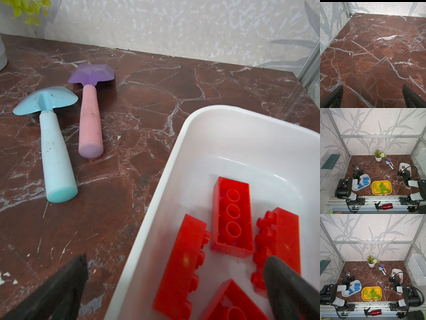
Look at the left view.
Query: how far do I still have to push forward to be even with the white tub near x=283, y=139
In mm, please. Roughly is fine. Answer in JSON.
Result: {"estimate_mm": 119}
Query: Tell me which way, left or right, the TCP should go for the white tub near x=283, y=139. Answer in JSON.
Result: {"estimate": "right"}
